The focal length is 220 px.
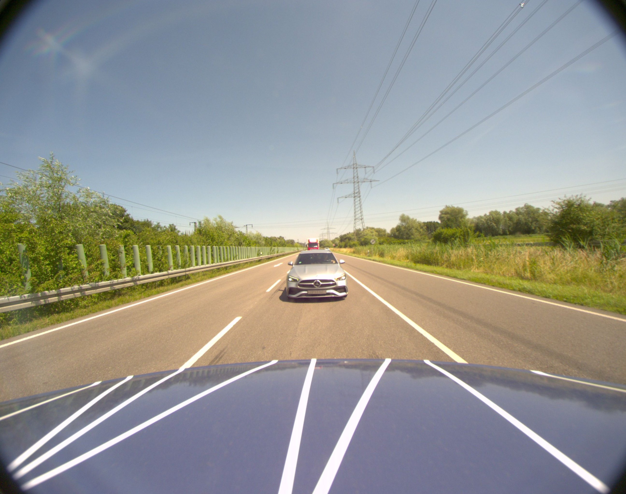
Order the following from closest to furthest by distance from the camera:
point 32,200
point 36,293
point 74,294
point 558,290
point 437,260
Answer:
point 36,293 < point 74,294 < point 558,290 < point 32,200 < point 437,260

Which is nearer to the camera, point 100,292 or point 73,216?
point 100,292

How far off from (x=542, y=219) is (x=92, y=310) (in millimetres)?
25275

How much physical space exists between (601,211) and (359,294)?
669 inches

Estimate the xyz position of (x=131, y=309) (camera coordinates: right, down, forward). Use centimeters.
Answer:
(-566, 185, 680)

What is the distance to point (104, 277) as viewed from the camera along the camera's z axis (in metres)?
7.29

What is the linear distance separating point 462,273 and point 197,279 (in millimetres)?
13905

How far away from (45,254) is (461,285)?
1325 centimetres

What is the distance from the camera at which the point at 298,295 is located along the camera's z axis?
5.95 metres

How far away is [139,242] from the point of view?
549 inches

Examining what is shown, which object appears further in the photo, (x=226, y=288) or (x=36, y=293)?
(x=226, y=288)

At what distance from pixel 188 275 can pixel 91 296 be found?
5.01 m

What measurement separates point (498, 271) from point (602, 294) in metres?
3.64

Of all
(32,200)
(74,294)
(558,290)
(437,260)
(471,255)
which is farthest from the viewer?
(437,260)

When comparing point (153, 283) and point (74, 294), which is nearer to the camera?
point (74, 294)

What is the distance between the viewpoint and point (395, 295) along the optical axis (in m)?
7.24

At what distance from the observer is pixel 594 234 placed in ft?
43.1

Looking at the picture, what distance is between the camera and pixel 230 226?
27.8 metres

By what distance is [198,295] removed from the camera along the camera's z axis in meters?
8.51

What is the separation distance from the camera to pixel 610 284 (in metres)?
6.62

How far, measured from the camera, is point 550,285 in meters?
7.39

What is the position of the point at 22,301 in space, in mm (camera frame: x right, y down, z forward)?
(-6622, 1173, 4986)

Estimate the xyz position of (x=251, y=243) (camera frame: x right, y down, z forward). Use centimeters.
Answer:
(-871, -76, 3030)
